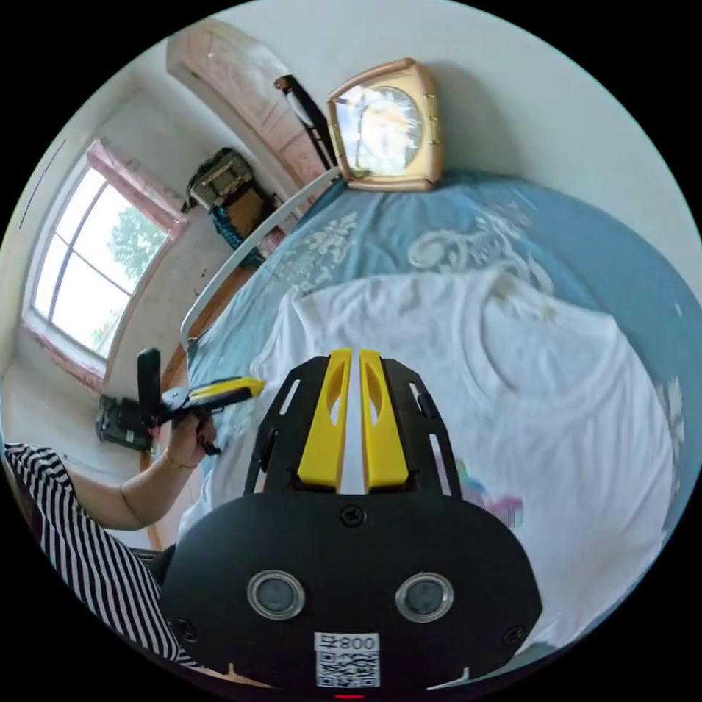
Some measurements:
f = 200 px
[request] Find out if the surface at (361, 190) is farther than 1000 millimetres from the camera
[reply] nope
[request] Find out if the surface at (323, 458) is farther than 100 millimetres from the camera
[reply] nope
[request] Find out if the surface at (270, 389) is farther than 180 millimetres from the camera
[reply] yep
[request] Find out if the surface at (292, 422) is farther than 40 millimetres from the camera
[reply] yep
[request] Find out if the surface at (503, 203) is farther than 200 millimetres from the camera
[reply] yep
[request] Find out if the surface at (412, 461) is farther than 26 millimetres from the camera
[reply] yep
